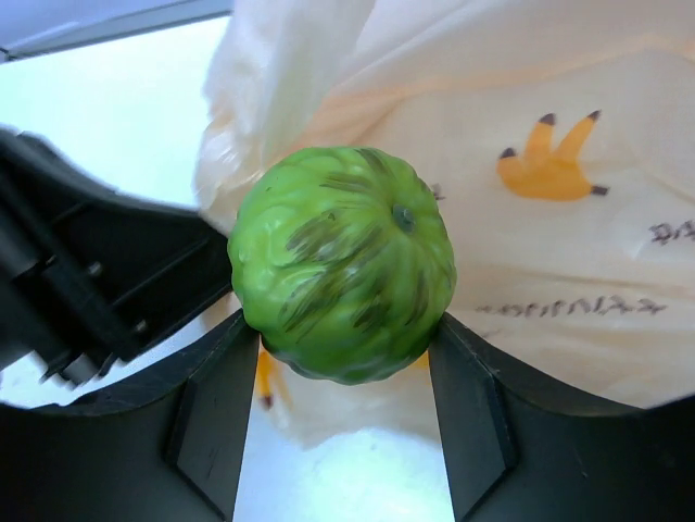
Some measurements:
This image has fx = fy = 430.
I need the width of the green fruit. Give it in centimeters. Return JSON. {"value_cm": 6.6}
